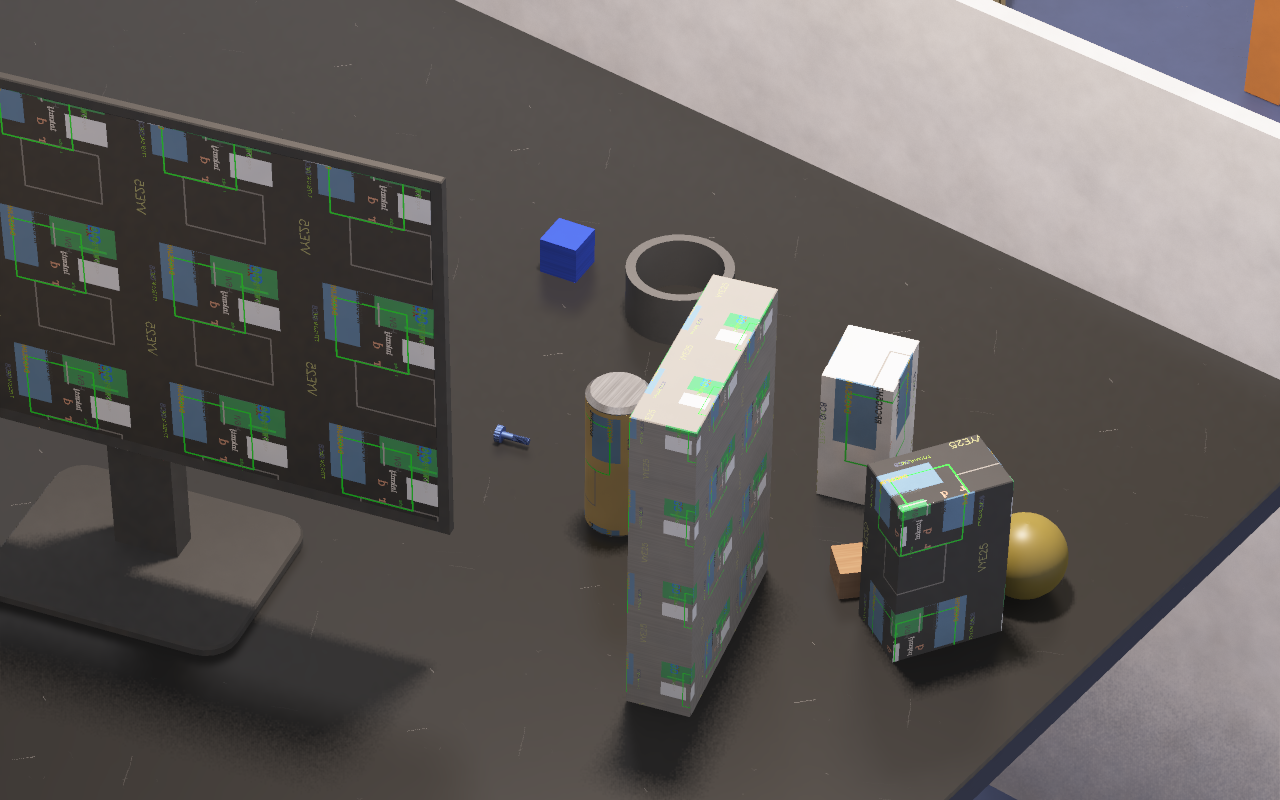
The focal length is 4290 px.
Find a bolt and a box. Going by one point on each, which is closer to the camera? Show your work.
Bolt: pixel (503, 434), depth ≈ 353.1 cm
Box: pixel (700, 493), depth ≈ 315.5 cm
Depths: 315.5 < 353.1
Answer: box
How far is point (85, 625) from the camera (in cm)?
335.8
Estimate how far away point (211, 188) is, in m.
3.14
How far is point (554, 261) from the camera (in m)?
3.70
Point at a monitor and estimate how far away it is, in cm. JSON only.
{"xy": [209, 354], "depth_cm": 324.4}
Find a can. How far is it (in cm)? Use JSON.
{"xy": [609, 450], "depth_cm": 338.5}
